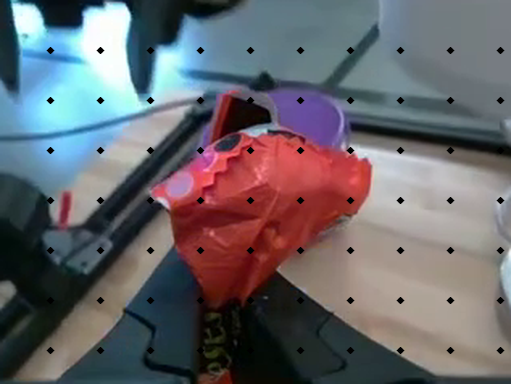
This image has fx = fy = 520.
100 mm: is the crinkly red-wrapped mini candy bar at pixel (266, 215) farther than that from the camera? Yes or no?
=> no
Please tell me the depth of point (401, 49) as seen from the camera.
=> about 248 mm
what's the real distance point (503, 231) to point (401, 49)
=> about 327 mm
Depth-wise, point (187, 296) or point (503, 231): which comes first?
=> point (187, 296)
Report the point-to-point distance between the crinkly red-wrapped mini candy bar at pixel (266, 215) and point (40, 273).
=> about 507 mm
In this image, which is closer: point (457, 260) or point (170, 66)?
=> point (457, 260)
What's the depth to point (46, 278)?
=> about 536 mm
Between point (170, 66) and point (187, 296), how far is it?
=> about 2904 mm
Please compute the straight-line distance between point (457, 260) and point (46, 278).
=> about 407 mm
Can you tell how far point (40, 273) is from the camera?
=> about 530 mm
